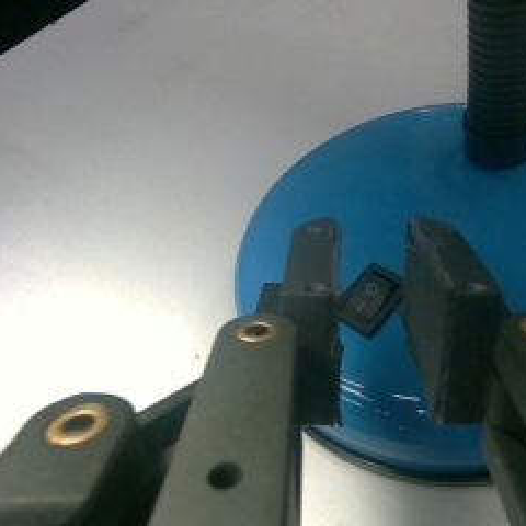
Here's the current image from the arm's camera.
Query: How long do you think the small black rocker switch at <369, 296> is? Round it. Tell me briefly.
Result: The estimate for the length of the small black rocker switch at <369, 296> is 0.02 meters.
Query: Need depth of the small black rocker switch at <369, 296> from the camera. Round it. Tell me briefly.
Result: The small black rocker switch at <369, 296> is at a depth of 0.14 meters.
